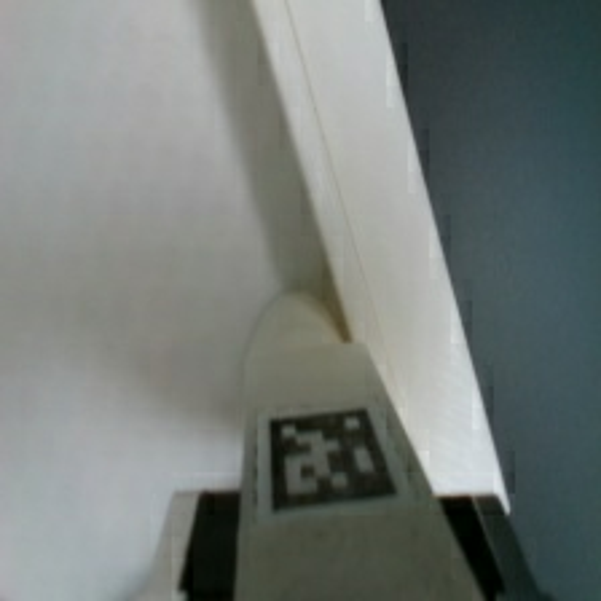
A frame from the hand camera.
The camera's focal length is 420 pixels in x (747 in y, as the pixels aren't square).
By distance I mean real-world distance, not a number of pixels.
Pixel (92,84) and pixel (261,213) sit about two inches from each other.
Pixel (105,460) lies at roughly five inches from the camera.
In camera coordinates, pixel (234,154) has a depth of five inches.
Pixel (175,173) lies at roughly five inches from the camera.
